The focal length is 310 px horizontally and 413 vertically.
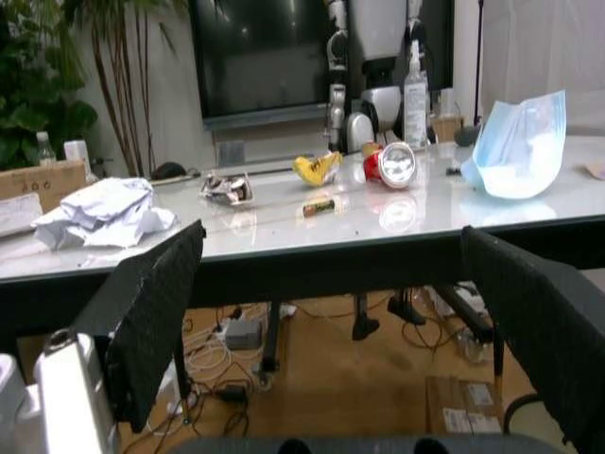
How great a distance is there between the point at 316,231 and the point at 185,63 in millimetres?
2603

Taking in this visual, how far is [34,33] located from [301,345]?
8.335 feet

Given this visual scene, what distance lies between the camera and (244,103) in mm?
2460

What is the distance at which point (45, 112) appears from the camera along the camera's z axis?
2.209 meters

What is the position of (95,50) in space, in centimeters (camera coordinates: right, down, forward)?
(-157.0, -102.2, 232.8)

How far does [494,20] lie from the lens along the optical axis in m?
1.880

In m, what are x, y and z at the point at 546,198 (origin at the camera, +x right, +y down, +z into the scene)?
(0.269, -0.025, 0.331)

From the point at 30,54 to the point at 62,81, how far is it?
25.9 cm

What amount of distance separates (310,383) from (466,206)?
3.887 ft

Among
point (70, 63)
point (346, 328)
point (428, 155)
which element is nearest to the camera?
point (428, 155)

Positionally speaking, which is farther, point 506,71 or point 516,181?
point 506,71

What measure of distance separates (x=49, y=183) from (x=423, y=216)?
0.559 m

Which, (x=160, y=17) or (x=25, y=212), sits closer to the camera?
(x=25, y=212)

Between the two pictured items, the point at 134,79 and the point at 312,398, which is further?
the point at 134,79

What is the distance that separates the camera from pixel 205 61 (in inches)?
94.88

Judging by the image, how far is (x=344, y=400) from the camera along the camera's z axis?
50.35 inches

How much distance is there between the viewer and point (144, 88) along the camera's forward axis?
7.926 ft

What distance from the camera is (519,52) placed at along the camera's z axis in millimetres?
1686

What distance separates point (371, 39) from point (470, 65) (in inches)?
66.94

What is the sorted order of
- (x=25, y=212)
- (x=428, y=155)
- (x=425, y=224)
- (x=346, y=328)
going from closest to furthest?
(x=425, y=224)
(x=25, y=212)
(x=428, y=155)
(x=346, y=328)

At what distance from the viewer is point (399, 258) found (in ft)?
0.949

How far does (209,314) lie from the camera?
78.35 inches

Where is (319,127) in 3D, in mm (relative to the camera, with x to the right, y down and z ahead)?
(160, -635, 2563)
